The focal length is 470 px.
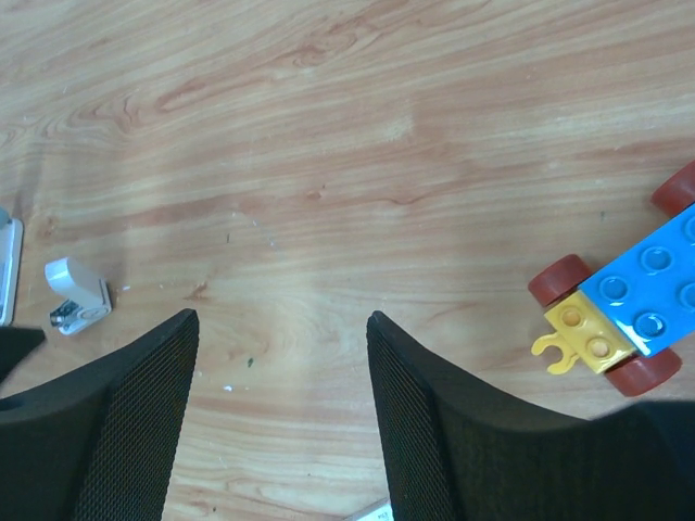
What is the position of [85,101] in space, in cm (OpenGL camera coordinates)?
(-24.3, 14.8, -40.8)

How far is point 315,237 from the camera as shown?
0.976ft

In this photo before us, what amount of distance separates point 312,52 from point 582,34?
0.525 feet

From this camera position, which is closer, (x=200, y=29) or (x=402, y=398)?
(x=402, y=398)

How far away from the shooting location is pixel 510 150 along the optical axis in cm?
25.8

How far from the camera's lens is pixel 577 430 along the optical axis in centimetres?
4.4

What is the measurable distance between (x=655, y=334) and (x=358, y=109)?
0.201m

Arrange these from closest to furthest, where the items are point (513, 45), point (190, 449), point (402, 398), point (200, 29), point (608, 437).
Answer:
point (608, 437) < point (402, 398) < point (513, 45) < point (190, 449) < point (200, 29)

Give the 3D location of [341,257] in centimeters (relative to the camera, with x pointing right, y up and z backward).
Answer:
(-0.4, 0.2, -28.9)

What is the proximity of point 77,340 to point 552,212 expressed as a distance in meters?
0.367

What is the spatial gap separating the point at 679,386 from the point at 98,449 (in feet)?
0.778

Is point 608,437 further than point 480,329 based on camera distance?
No

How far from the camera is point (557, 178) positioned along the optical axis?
248 millimetres

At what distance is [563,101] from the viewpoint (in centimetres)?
25.1

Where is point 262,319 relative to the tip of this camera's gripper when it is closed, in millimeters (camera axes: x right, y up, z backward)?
(-35, -20, -158)

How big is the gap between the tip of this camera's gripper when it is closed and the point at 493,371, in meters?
0.144

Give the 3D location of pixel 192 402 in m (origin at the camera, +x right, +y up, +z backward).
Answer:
(-0.109, -0.100, -0.320)

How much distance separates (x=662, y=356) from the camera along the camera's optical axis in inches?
7.96

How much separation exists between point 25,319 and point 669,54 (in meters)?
0.507

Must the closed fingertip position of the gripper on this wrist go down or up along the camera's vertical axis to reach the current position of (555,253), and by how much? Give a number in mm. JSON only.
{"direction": "up", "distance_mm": 22}

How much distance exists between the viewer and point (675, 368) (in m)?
0.203

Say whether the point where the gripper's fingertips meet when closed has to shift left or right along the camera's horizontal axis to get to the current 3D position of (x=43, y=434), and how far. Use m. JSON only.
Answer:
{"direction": "left", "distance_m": 0.017}

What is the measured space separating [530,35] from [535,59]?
0.048ft

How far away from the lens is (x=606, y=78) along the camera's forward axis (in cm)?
24.5

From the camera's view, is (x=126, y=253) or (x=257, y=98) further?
(x=126, y=253)

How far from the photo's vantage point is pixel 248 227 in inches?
12.55

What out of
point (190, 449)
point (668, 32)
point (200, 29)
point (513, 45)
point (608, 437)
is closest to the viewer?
point (608, 437)
